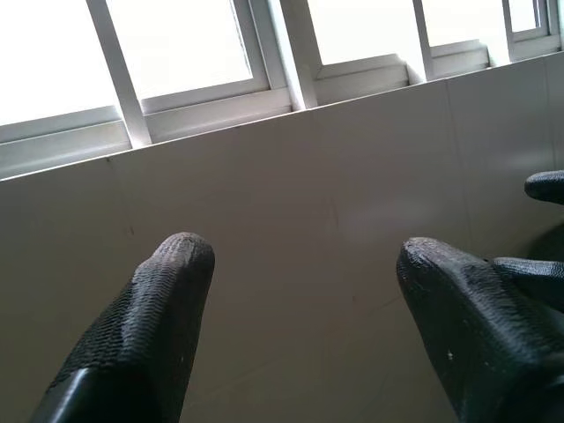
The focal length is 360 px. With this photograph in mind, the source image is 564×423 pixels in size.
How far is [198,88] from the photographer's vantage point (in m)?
0.411

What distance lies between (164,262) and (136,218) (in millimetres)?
252

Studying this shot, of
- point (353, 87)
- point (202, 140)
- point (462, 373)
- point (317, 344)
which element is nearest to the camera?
point (462, 373)

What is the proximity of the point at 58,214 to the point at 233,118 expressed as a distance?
0.706 ft

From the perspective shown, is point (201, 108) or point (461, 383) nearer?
point (461, 383)

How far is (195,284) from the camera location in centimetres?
8.2

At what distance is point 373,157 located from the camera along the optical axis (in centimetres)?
40.3

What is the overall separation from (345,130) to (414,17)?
0.234 metres

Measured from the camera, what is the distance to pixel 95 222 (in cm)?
29.7

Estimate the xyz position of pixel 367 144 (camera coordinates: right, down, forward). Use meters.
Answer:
(0.094, -0.076, 0.398)

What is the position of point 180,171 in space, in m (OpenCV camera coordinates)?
(-0.091, -0.038, 0.319)

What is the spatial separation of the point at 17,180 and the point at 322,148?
10.59 inches

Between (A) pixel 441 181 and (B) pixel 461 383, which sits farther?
(A) pixel 441 181

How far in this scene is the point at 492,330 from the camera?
6.1 centimetres

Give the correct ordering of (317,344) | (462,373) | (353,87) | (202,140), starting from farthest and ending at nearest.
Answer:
(353,87) → (317,344) → (202,140) → (462,373)

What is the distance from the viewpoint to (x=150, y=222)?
1.026 ft

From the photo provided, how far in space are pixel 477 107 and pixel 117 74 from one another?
43.2 cm

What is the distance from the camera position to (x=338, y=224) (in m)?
0.391

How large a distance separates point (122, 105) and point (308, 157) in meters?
0.192

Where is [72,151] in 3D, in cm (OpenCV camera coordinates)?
(-21.2, -6.3, 36.1)

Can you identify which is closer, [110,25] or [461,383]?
[461,383]

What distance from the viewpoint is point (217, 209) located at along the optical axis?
0.335 metres

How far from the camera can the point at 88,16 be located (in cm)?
33.8
